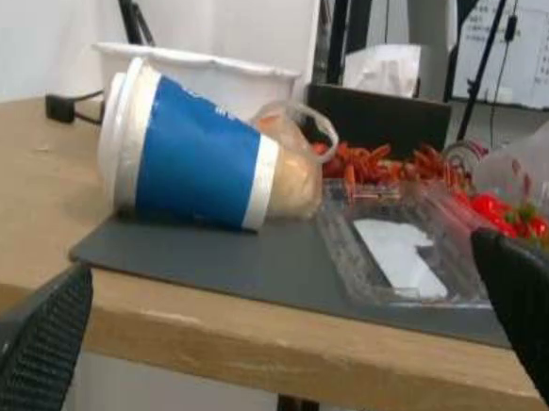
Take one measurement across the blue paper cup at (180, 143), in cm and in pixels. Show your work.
Real span ≈ 12.3 cm
Opposite edges: (102, 129), (275, 161)
Span in the image = sqrt((275 - 102)^2 + (161 - 129)^2) = 176 px
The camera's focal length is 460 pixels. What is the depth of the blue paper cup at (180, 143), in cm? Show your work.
Depth = focal length * real span / span in the image = 460 * 12.3 / 176 = 32.1 cm
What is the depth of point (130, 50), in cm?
40.7
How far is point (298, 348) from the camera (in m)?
0.225
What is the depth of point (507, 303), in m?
0.103
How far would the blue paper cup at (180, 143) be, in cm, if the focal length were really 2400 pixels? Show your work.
Depth = focal length * real span / span in the image = 2400 * 12.3 / 176 = 167.7 cm
